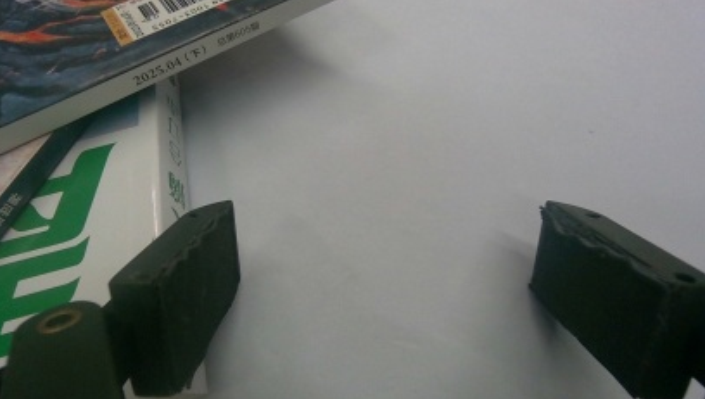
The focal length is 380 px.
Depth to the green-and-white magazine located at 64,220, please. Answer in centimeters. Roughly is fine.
Roughly 9 centimeters from the viewpoint.
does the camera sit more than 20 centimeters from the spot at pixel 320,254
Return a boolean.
false
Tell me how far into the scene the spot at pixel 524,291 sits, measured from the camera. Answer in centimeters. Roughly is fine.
10 centimeters, roughly.
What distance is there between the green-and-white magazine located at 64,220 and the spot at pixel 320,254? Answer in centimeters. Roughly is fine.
Looks like 6 centimeters.
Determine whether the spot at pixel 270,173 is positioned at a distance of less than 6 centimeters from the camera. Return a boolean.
false
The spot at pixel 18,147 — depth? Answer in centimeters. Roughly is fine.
Depth: 9 centimeters.
